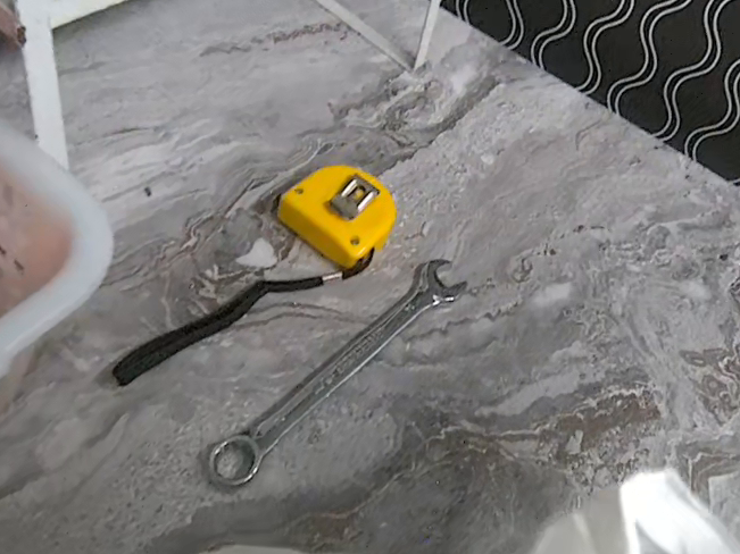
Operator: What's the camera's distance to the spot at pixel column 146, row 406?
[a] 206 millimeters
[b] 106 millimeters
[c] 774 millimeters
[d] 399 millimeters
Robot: d
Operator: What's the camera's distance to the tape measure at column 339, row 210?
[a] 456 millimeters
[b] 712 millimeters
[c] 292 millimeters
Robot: a
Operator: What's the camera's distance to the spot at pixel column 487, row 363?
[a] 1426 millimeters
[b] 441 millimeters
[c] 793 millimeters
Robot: b
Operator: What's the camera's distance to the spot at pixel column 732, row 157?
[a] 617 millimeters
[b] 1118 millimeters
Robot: a
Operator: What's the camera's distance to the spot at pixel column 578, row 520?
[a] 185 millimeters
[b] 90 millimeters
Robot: b
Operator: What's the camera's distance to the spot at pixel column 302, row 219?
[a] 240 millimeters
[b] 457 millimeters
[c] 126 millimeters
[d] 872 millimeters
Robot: b
